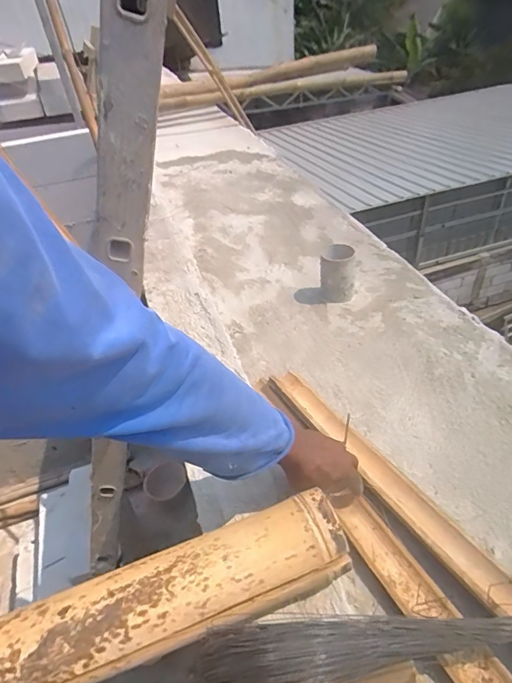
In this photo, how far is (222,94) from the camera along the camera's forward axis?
6.637 ft

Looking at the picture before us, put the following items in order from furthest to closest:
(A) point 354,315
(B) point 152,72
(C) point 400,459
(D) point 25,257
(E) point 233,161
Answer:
(E) point 233,161
(A) point 354,315
(C) point 400,459
(B) point 152,72
(D) point 25,257

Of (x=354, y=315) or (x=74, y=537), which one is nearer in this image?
(x=354, y=315)

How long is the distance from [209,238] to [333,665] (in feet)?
3.467

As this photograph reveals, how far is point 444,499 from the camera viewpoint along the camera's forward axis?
58.7 centimetres

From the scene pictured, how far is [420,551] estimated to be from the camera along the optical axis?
51.3cm

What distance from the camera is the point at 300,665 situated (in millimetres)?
345

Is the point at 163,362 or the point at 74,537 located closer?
the point at 163,362

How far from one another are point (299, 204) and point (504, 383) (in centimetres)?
83.7

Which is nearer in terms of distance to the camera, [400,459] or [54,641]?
[54,641]

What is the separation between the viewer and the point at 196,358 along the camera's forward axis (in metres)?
0.337

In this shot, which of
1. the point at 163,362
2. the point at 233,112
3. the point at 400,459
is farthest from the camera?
the point at 233,112

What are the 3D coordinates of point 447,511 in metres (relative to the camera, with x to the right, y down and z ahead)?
(0.254, 0.226, 0.567)

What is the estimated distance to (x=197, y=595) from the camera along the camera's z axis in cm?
39.8

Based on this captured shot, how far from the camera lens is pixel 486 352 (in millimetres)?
800

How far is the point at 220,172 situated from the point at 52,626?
1.539 meters

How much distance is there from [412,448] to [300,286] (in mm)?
476

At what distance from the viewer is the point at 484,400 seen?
712 millimetres

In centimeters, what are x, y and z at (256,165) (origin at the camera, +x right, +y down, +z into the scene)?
(0.1, -67.1, 162.7)

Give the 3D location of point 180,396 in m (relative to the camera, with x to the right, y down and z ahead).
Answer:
(-0.058, 0.042, 0.327)

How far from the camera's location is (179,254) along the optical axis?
1.047m

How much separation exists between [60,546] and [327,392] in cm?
189.9

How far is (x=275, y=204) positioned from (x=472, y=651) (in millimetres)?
1192
